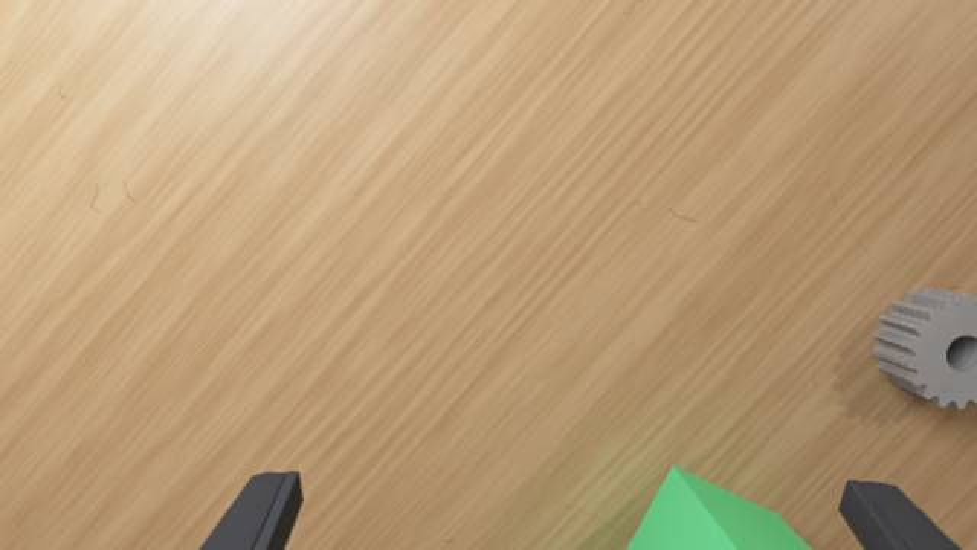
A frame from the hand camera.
Robot, how far up or down in your own frame do you need to shift to line up with the surface at x=974, y=101? (in metres)
0.036 m up relative to the gripper axis.
How much should the claw move across and up or down to aim at the surface at x=677, y=177? (in metres)
Translate 0.053 m right and 0.011 m up.
Tell me how much farther the gripper must advance to line up with the gear @ x=925, y=344. (in metres)
Approx. 0.112 m.
What up/down adjustment of the end effector, in its own frame, centers it on the surface at x=545, y=543? (in metres)
Move 0.121 m down.
What left-right shift would put the TCP in line with the gear @ x=925, y=344? (in metres)
My estimate is 0.136 m right.
